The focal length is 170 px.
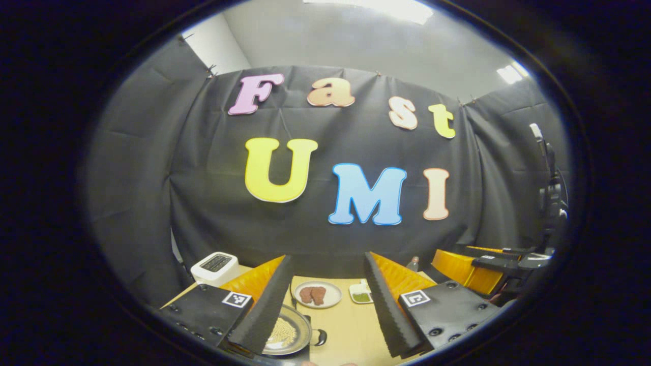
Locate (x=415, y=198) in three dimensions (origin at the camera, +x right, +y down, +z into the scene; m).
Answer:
(0.469, 0.081, 0.743)

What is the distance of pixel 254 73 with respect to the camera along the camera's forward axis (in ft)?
2.54

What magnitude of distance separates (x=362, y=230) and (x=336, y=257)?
19.8cm

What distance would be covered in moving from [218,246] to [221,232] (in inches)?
4.19

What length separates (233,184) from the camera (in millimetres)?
701

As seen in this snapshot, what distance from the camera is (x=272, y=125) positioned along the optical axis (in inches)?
29.35

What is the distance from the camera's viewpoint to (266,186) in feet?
2.32

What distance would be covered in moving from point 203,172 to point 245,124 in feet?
1.21

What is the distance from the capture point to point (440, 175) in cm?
76.0

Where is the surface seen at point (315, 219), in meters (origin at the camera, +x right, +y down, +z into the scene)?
(-0.044, 0.181, 0.720)

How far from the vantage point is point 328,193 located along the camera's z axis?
727 millimetres

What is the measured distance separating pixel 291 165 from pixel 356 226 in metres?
0.44

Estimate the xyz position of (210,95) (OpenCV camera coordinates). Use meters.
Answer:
(-0.767, -0.680, 0.729)

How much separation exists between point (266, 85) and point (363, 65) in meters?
1.04

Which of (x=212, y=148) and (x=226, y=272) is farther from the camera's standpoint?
(x=212, y=148)

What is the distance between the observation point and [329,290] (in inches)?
23.62

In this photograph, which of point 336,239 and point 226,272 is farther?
point 336,239

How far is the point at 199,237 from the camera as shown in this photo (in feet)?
2.21

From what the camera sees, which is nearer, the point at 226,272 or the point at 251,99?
the point at 226,272

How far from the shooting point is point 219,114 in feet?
2.37

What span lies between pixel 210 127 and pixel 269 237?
2.514 ft
